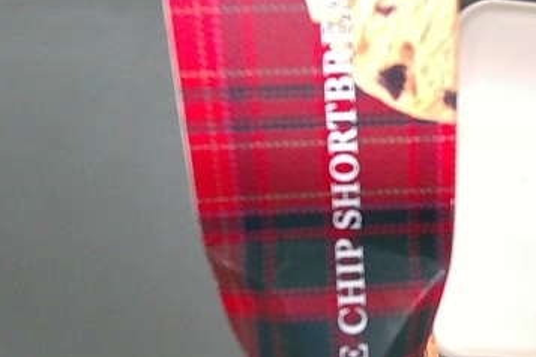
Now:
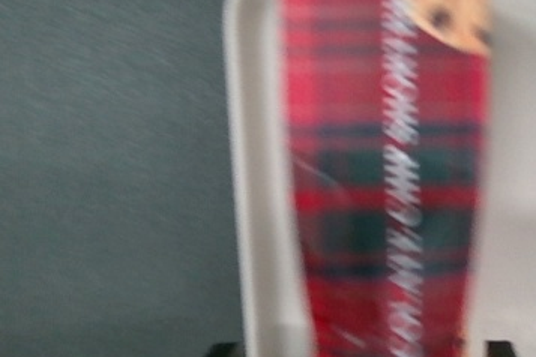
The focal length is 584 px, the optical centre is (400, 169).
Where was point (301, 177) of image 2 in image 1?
moved
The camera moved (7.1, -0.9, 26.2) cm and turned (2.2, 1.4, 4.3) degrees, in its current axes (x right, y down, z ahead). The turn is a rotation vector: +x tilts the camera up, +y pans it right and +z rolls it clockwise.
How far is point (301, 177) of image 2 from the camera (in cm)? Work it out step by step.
Same point in image 1: it moved, so can't triangulate
Depth by eye ≈ 12.6 cm
